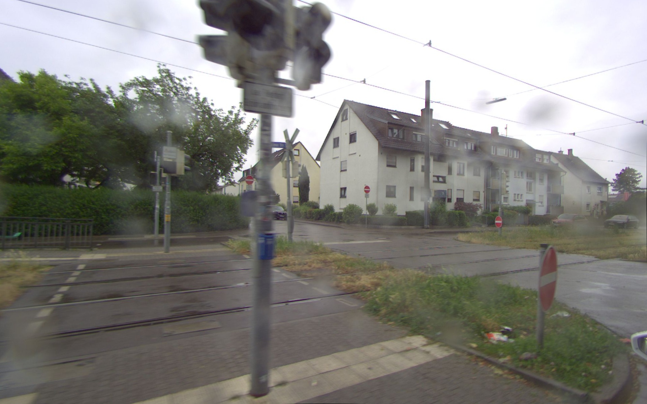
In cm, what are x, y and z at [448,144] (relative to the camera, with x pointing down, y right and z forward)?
(-625, 1334, 3613)

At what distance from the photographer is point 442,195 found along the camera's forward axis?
33989mm

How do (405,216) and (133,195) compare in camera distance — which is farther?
(405,216)

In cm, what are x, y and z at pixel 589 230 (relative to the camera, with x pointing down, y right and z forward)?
(174, 1803, 2273)

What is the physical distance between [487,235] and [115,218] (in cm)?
1821

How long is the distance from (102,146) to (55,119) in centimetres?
203

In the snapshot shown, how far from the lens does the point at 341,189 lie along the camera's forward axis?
1422 inches

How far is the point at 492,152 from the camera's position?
4034 cm

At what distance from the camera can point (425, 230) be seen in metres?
24.1

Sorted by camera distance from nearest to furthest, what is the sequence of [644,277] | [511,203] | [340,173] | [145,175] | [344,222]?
[644,277]
[145,175]
[344,222]
[340,173]
[511,203]

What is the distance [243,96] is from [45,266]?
837 cm

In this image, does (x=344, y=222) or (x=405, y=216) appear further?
(x=344, y=222)

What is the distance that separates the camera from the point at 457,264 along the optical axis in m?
8.80

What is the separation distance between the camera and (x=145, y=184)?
1839 cm

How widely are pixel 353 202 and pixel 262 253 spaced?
1899 cm

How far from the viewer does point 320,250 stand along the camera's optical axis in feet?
36.3

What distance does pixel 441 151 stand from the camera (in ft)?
110

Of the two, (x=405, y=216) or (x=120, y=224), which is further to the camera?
(x=405, y=216)

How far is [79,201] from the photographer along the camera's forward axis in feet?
48.8

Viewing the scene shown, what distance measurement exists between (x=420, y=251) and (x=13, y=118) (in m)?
19.3

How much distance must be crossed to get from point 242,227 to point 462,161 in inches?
991

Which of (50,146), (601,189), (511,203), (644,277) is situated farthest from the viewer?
(601,189)

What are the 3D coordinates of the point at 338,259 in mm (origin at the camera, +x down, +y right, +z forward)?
(1385, 330, 8730)
